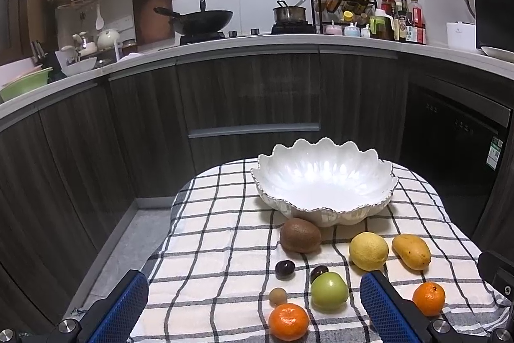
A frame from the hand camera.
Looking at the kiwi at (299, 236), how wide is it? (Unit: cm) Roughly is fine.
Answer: 6 cm
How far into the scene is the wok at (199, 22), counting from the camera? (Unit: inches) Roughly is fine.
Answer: 39 in
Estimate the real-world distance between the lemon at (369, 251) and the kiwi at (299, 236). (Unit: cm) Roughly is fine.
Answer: 10 cm
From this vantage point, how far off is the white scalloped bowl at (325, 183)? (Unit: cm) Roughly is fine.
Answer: 55 cm
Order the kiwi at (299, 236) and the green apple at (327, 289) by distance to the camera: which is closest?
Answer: the green apple
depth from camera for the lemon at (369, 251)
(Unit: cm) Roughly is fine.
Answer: 32 cm
